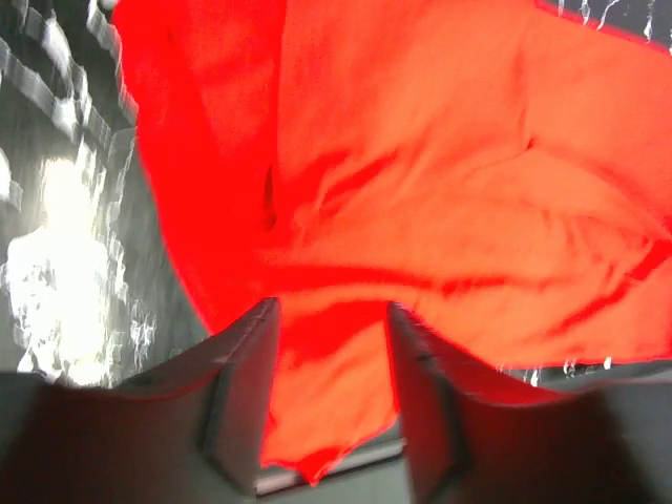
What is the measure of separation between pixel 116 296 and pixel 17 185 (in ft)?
0.237

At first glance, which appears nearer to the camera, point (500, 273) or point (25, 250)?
point (25, 250)

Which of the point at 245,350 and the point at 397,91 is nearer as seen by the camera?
the point at 245,350

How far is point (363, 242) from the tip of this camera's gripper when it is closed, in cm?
13.0

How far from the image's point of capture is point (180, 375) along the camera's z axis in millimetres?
78

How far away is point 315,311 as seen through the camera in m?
0.273

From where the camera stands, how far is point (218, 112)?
0.723 ft

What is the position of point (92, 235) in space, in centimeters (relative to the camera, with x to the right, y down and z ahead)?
(-13.0, -1.1, 21.6)

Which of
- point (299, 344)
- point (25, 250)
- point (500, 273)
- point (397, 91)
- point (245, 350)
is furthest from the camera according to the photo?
point (500, 273)

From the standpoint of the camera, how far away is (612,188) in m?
0.338

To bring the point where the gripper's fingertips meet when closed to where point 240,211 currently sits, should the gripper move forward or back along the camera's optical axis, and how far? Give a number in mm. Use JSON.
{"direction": "forward", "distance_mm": 89}

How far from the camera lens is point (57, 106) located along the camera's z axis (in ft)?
0.645

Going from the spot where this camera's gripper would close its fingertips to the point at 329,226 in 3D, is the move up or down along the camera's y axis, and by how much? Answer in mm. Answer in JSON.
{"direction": "up", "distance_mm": 38}

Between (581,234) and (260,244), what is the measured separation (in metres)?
0.279

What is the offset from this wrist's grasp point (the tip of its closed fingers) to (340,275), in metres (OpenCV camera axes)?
(0.004, -0.006, 0.124)

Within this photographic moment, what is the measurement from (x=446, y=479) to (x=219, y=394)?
0.045 metres

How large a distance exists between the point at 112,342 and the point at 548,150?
12.75 inches

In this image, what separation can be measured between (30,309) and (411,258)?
0.754 feet

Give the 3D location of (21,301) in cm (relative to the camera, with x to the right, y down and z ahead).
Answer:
(-16.4, 2.4, 21.0)

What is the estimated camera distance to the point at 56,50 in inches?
7.54

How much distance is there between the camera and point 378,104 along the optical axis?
0.790 ft

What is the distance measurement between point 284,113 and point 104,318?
0.500 feet

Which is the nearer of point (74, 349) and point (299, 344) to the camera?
point (74, 349)

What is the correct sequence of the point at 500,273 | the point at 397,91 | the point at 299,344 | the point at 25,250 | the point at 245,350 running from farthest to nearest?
1. the point at 500,273
2. the point at 299,344
3. the point at 397,91
4. the point at 25,250
5. the point at 245,350

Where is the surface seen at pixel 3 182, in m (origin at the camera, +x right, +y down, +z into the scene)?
(-0.161, -0.036, 0.196)

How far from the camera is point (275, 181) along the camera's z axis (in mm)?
235

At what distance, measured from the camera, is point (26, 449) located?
0.034 meters
